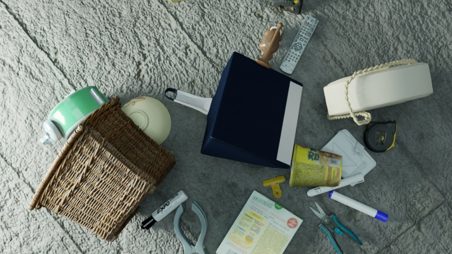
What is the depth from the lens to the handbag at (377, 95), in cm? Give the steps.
Edge pixels: (327, 112), (429, 68)
Actual size across the view ≈ 22.9 cm
Size in the image = √((429 − 327)² + (112 − 68)²) = 111 px
Focal length ≈ 490 px
Depth = focal length × actual size / size in the image = 490 × 22.9 / 111 = 101.1 cm
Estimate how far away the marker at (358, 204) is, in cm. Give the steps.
Edge pixels: (329, 192), (387, 219)
Actual size across the view ≈ 14.6 cm
Size in the image = √((387 − 329)² + (219 − 192)²) = 64 px
Depth = focal length × actual size / size in the image = 490 × 14.6 / 64 = 111.8 cm
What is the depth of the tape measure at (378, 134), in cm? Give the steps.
Edge pixels: (363, 136), (395, 136)
Actual size across the view ≈ 7.3 cm
Size in the image = 395 − 363 = 32 px
Depth = focal length × actual size / size in the image = 490 × 7.3 / 32 = 111.8 cm
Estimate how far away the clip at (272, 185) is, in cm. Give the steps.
Edge pixels: (262, 181), (284, 181)
Actual size across the view ≈ 5.0 cm
Size in the image = 284 − 262 = 22 px
Depth = focal length × actual size / size in the image = 490 × 5.0 / 22 = 111.4 cm
